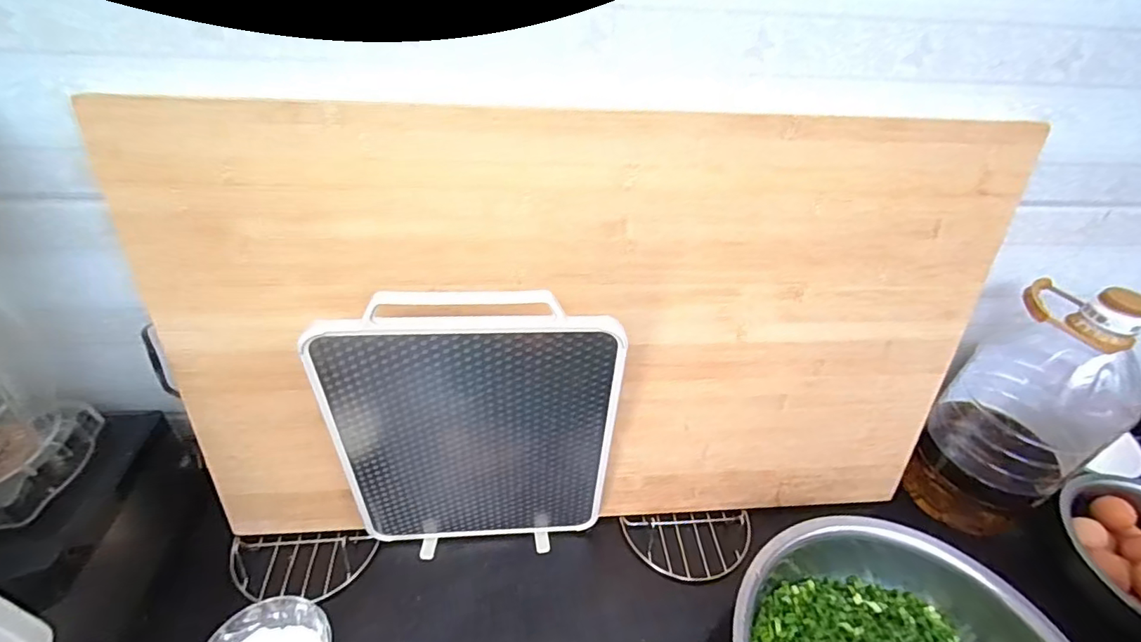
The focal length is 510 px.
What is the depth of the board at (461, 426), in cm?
55.0
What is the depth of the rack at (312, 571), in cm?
61.6
